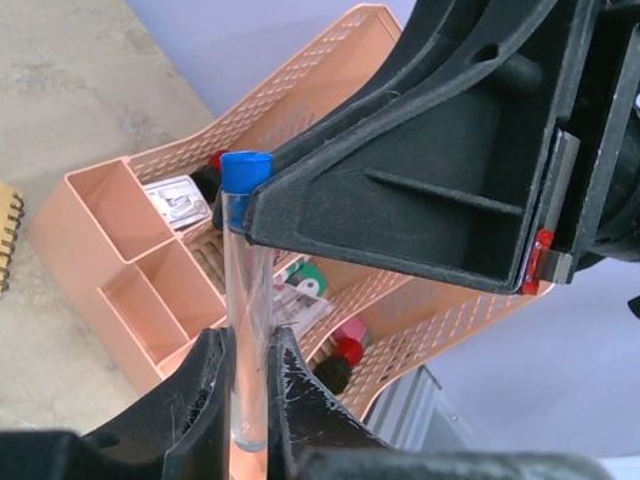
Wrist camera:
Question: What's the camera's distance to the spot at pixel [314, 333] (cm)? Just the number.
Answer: 53.7

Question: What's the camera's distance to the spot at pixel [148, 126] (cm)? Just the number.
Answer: 61.0

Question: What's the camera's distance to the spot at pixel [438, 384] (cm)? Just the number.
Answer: 79.1

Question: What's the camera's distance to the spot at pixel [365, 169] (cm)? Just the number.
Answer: 13.7

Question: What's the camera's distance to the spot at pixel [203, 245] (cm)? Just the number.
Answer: 55.5

